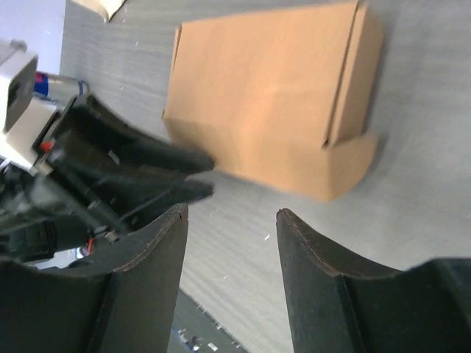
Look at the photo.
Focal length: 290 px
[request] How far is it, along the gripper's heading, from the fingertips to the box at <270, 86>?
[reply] Still 101 mm.
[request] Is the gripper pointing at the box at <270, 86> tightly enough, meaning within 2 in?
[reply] yes
